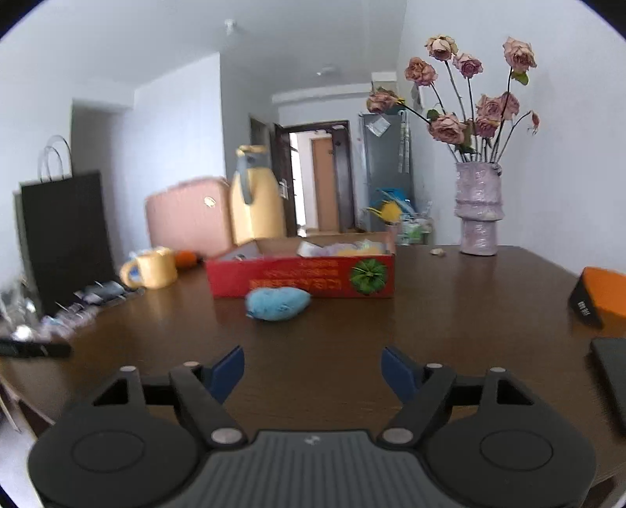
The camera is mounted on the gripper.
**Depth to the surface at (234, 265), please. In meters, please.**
0.49 meters

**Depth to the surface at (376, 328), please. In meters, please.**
0.37 meters

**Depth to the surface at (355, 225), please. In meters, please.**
4.98 meters

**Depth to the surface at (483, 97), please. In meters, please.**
0.47 meters

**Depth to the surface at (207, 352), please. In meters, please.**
0.33 meters

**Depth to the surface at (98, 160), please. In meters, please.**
3.08 meters

